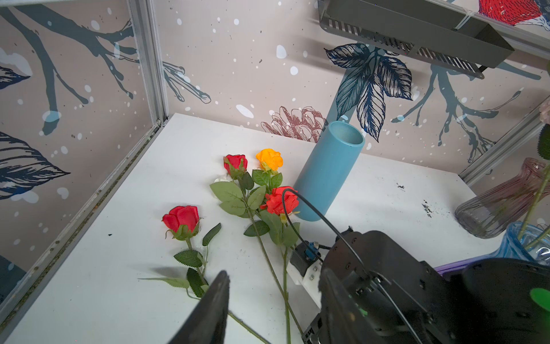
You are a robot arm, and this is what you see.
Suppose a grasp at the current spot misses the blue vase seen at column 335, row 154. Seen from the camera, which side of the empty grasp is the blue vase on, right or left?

right

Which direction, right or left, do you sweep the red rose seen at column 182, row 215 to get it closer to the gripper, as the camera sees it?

right

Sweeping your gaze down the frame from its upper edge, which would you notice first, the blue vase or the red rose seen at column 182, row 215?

the blue vase

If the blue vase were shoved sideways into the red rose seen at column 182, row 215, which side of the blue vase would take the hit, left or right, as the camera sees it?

left

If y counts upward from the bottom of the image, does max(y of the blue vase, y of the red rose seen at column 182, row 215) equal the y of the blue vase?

yes

